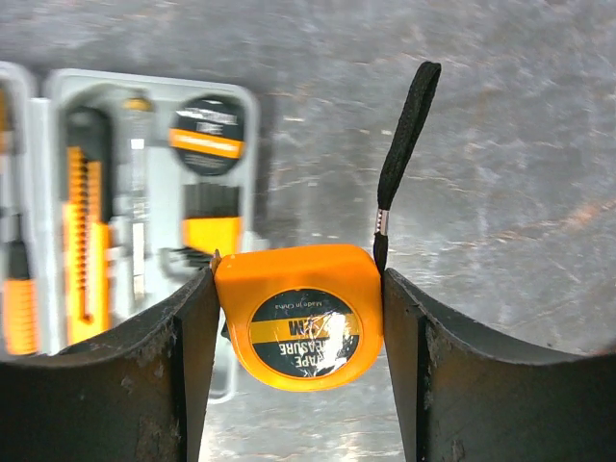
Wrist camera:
lens-to-point at column 268, row 77 distance: 228 mm
lens-to-point at column 350, row 304 distance: 133 mm
lens-to-point at column 140, row 392 distance: 72 mm
